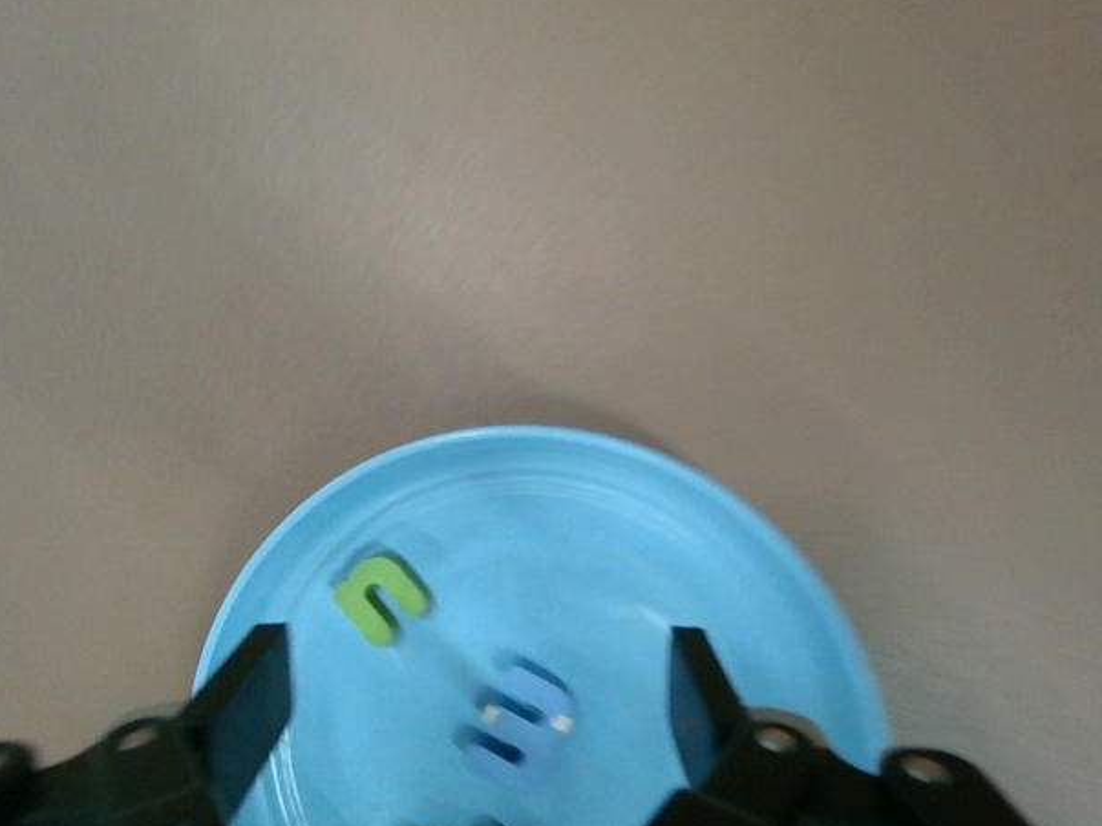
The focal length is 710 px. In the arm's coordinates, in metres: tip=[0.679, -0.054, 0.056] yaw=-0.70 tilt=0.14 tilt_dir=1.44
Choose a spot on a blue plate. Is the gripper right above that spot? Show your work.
Blue plate: pixel (664, 541)
Going straight down, the gripper lands at: (504, 610)
Gap right in the image ~ 0.049 m
Gap up in the image ~ 0.023 m
Image right, in the arm's axes = (cos(yaw), sin(yaw)) = (cos(-0.70), sin(-0.70)) = (0.765, -0.644)
Image up, in the arm's axes = (-sin(yaw), cos(yaw)) = (0.644, 0.765)
Move = gap right * image right + gap up * image up = 0.049 * (0.765, -0.644) + 0.023 * (0.644, 0.765) = (0.052, -0.014) m
New position = tip + move = (0.679, -0.054) + (0.052, -0.014) = (0.731, -0.068) m
Length of the move = sqrt(0.052**2 + (-0.014)**2) = 0.054 m
Lined up (within 0.02 m)? 0.054 >= 0.02, so no
